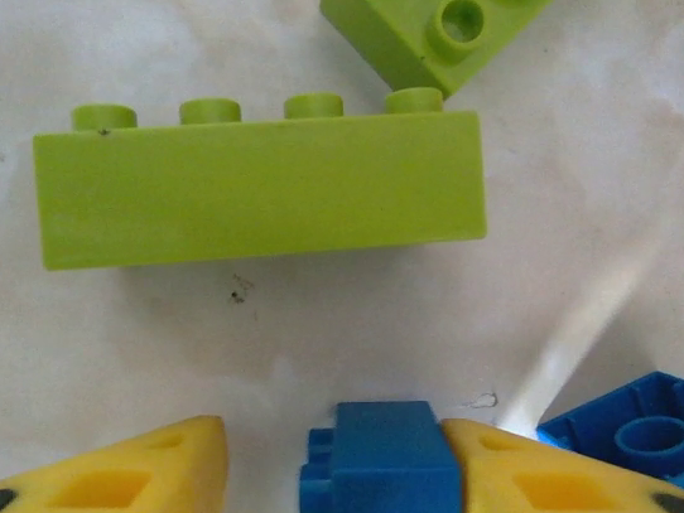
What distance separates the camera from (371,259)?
10.4 cm

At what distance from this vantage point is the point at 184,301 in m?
0.099

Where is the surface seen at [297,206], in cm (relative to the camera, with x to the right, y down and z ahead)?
(-0.6, -0.7, 7.1)

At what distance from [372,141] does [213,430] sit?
56mm

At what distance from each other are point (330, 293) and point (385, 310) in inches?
0.48

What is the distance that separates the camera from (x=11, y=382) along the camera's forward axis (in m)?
0.096

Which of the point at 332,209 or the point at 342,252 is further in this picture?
the point at 342,252

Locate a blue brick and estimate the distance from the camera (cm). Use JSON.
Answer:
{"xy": [379, 478], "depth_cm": 7.1}

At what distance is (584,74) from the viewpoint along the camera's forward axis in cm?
10.8

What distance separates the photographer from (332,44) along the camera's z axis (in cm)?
10.2

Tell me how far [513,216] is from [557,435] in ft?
0.155

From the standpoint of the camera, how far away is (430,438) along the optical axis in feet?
0.272

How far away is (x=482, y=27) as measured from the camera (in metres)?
0.082

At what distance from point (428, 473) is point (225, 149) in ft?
0.179

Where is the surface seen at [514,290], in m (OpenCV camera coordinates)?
(0.037, 0.007, 0.107)

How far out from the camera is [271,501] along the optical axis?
0.335ft

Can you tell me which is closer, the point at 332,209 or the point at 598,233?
the point at 332,209
